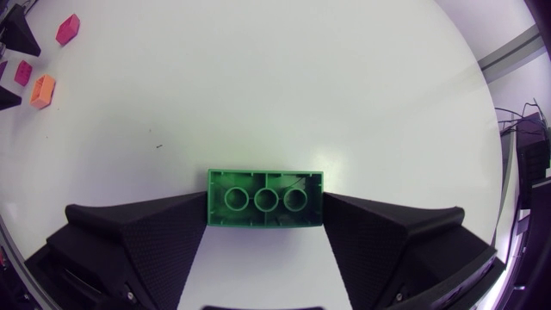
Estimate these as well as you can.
Query: Need to know how long the green brick is before moving on. Give it in m. Round it.
Result: 0.06 meters
Query: Tell me how far into the scene the green brick sits, measured from the camera. Give it in m. Round it.
Result: 0.10 meters
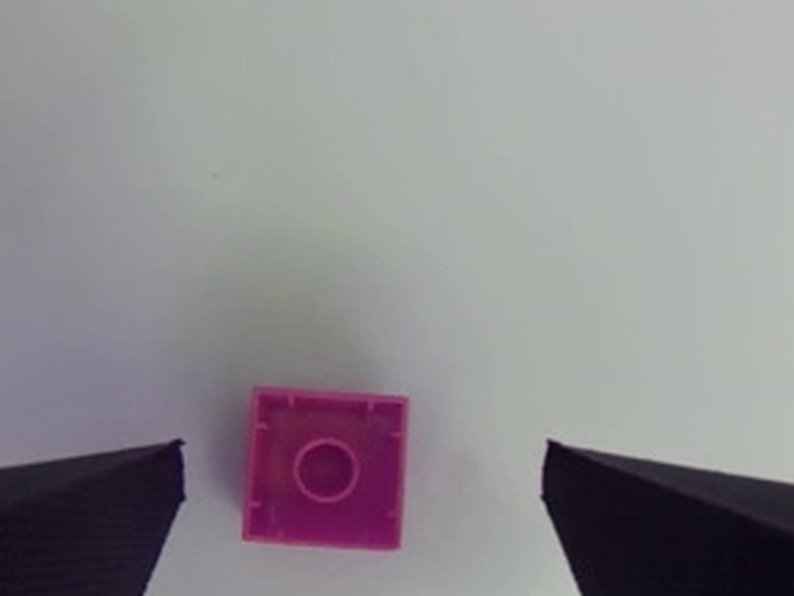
Query: Tell me how far into the scene the small magenta brick at column 325, row 435 sits, measured from the camera. Give it in m. Round it.
Result: 0.13 meters
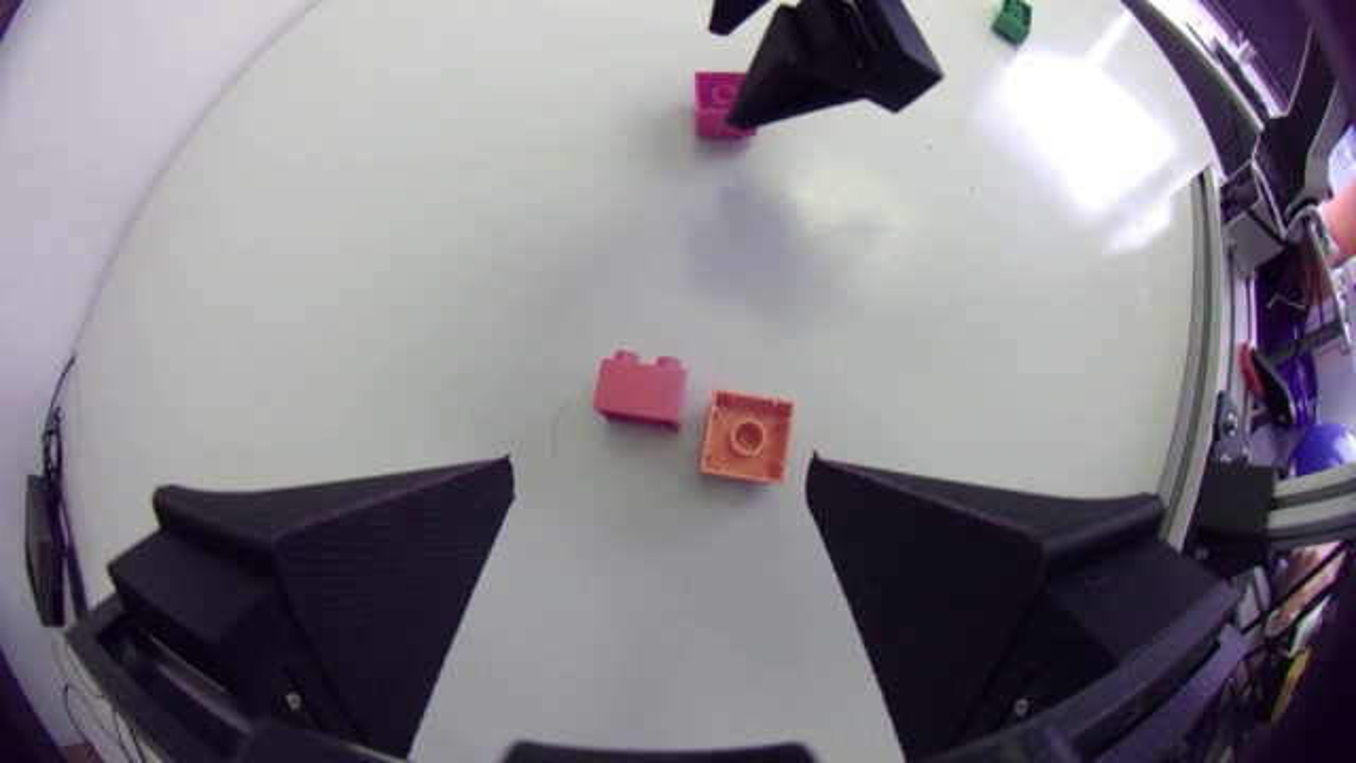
Query: Tell me how far into the scene the small pink brick at column 717, row 83 sits, measured from the camera. Give it in m. Round it.
Result: 0.23 meters
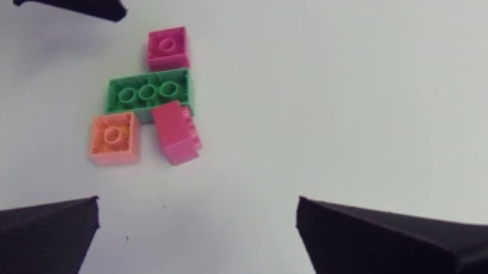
Query: Tell me how far into the scene the long green brick at column 138, row 93 sits, measured from the camera. Give it in m. Round it.
Result: 0.25 meters
